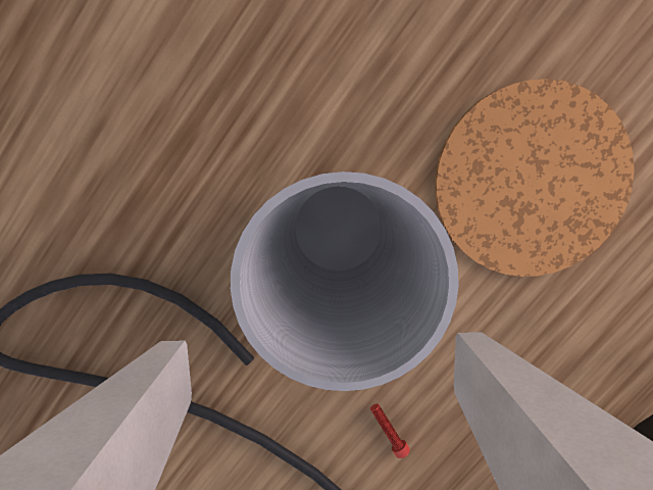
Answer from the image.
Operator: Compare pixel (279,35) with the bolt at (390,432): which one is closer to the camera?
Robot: Pixel (279,35)
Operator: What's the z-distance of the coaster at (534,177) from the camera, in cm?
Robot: ~24.3 centimetres
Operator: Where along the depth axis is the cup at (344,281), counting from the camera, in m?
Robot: ~0.240 metres
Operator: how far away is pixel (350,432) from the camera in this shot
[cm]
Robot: ~27.9 centimetres
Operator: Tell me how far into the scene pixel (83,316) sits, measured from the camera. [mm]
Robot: ~265 millimetres
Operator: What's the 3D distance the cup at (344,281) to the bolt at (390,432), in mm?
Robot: ~97 millimetres
